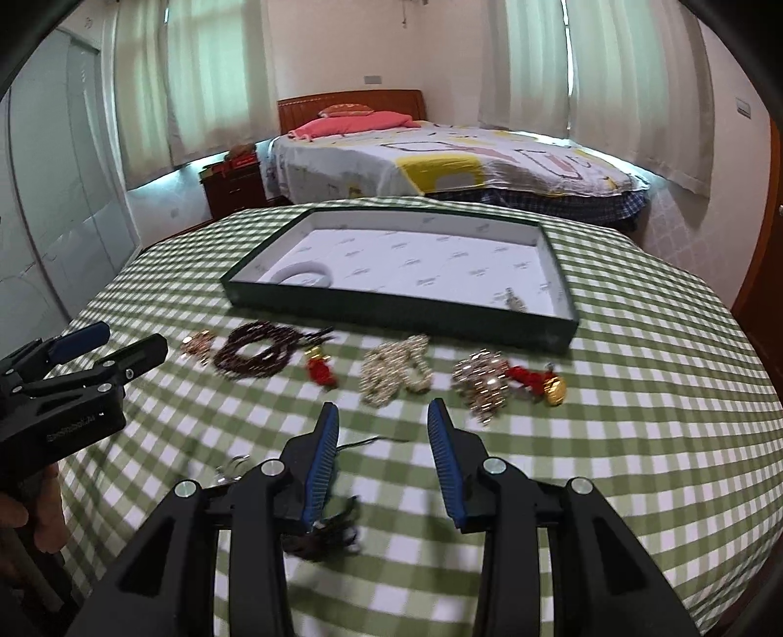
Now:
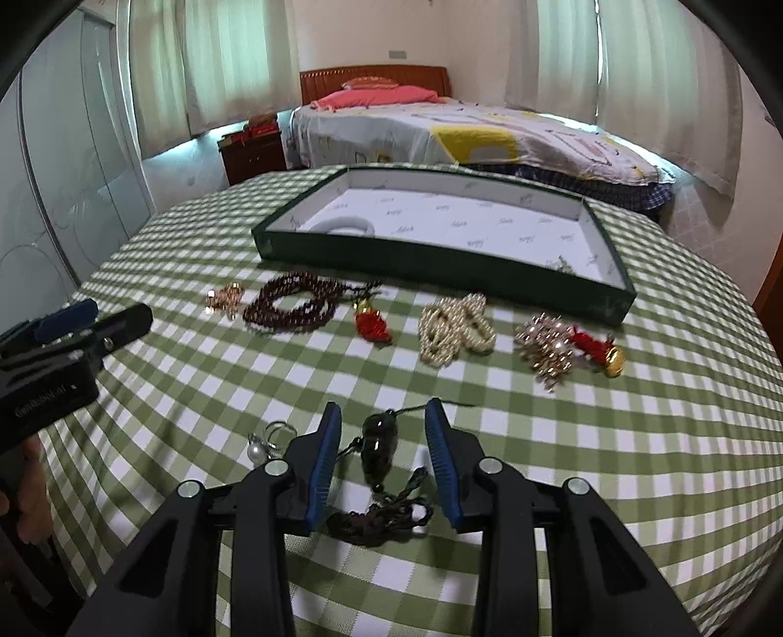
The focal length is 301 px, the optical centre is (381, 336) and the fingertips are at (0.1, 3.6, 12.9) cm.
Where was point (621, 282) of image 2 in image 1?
[567, 311]
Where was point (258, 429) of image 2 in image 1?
[225, 463]
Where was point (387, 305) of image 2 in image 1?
[337, 349]
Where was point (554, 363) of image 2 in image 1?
[488, 399]
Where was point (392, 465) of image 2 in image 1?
[332, 494]
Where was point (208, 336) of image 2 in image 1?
[184, 380]
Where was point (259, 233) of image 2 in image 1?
[226, 283]
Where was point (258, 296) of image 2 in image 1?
[226, 343]
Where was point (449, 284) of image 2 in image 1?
[395, 327]
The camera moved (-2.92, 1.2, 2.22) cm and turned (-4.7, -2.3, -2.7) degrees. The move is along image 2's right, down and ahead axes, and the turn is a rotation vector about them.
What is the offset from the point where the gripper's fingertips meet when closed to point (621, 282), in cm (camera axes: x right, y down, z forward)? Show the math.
Same point in image 1: (567, 311)
Lens distortion: too large to triangulate
Depth by eye ≈ 18.1 cm
Right of the camera ≈ 19.2 cm
Down from the camera ≈ -4.3 cm
From the fingertips = (right, down, depth) - fingertips = (19.2, -4.3, 18.1) - (0.1, 3.6, 12.9) = (19.1, -7.9, 5.2) cm
Would the fingertips close on that exact spot? no
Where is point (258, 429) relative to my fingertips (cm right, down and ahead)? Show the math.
Same point in image 1: (225, 463)
Lens distortion: too large to triangulate
Depth by eye ≈ 14.8 cm
Right of the camera ≈ -6.7 cm
Down from the camera ≈ 5.1 cm
From the fingertips = (right, down, depth) - fingertips = (-6.7, 5.1, 14.8) - (0.1, 3.6, 12.9) = (-6.8, 1.5, 1.9) cm
Would the fingertips close on that exact spot? no
